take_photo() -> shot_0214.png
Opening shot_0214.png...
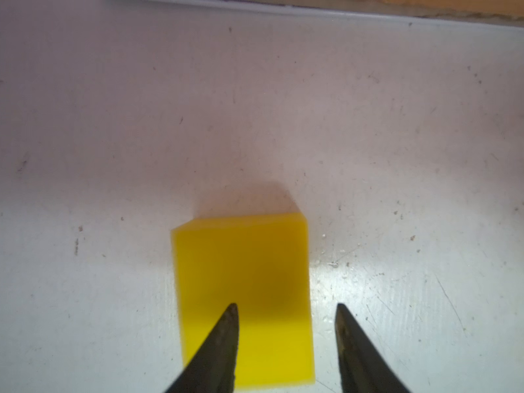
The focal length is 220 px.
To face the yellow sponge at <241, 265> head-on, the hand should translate 2 cm left and 1 cm up.
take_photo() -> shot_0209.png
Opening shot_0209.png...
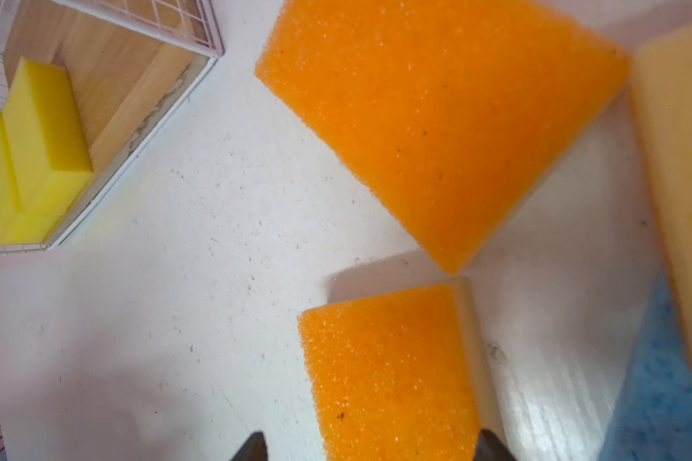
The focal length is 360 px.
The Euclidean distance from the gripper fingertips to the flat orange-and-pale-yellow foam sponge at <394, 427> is 3 cm.
